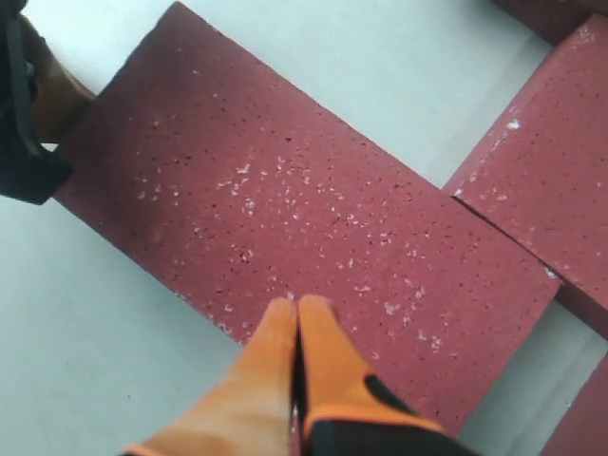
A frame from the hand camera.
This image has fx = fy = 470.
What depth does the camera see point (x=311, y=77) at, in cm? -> 28.5 cm
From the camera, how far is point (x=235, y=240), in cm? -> 22.6 cm
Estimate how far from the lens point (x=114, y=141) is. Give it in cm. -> 23.1 cm
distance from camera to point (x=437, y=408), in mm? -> 218 mm
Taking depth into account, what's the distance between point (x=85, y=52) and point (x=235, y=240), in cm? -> 16.3 cm
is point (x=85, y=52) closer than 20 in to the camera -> Yes
